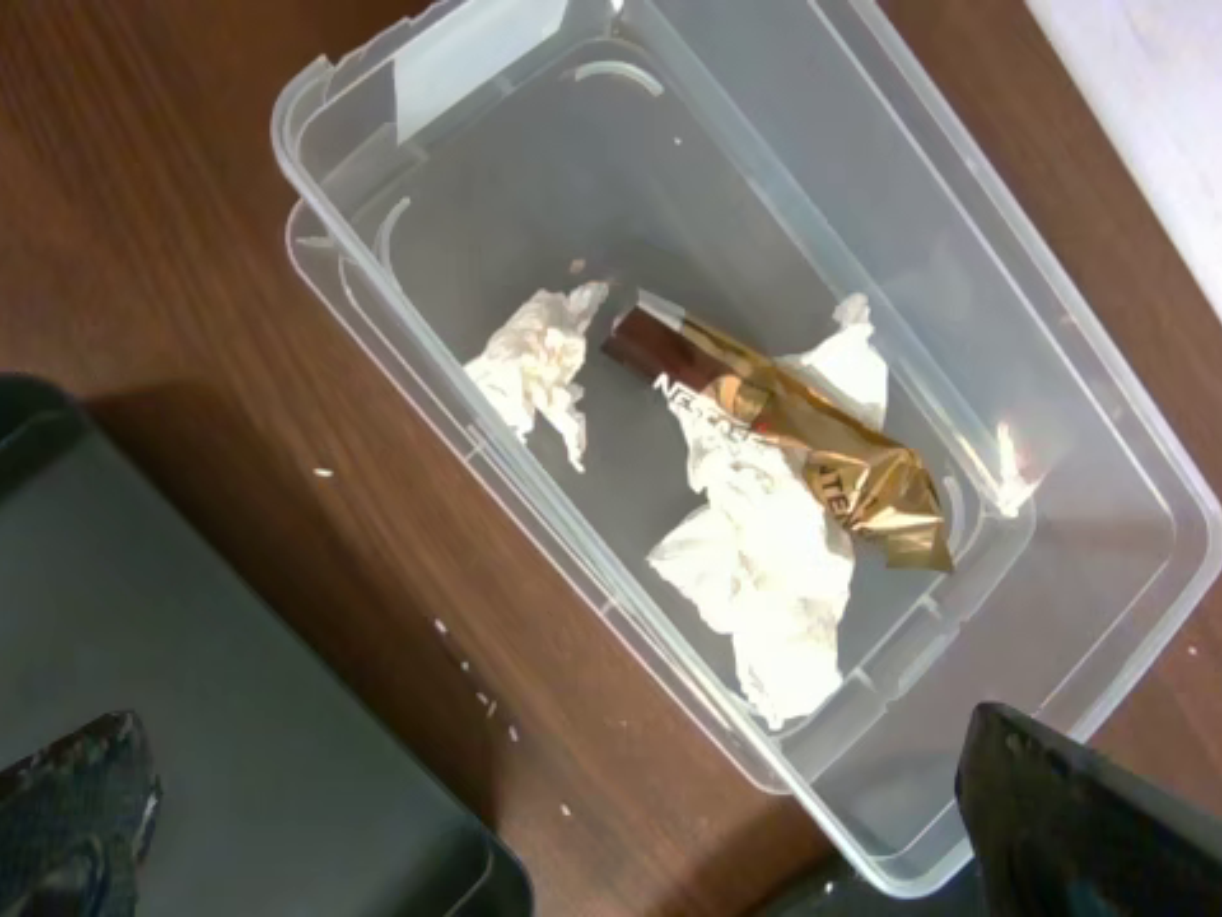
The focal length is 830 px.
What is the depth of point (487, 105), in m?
0.34
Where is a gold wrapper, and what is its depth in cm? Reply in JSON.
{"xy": [871, 482], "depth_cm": 33.0}
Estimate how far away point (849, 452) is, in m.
0.33
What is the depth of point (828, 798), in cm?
34.0
